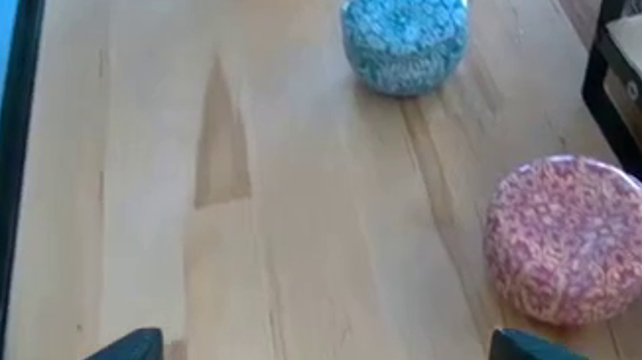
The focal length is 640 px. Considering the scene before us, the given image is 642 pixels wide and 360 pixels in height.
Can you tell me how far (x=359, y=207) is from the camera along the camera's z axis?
0.312 m

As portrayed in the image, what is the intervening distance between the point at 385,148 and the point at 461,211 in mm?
53

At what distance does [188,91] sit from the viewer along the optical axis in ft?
1.243

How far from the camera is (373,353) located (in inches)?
10.52

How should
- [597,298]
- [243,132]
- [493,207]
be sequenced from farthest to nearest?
[243,132], [493,207], [597,298]

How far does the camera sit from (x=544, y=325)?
10.35 inches

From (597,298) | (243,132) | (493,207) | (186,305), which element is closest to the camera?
(597,298)

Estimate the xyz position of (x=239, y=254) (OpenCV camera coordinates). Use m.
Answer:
(-0.040, 0.037, 0.307)

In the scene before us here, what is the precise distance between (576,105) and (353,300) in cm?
14.9

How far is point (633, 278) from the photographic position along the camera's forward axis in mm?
229

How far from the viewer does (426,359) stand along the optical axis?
263 millimetres

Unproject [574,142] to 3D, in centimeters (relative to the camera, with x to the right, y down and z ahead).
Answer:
(12.0, -1.7, 31.5)

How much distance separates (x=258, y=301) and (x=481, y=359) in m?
0.101

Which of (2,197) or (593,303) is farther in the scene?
(2,197)

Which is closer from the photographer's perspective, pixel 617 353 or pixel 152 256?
pixel 617 353

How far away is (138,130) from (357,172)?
0.134m

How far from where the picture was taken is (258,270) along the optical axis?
30.0cm

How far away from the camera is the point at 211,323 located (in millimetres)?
287

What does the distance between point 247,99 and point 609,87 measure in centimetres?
18.6

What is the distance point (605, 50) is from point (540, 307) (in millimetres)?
124

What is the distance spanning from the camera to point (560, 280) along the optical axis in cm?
23.3

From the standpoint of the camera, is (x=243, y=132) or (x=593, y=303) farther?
(x=243, y=132)

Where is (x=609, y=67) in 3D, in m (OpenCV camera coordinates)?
(0.134, -0.051, 0.311)
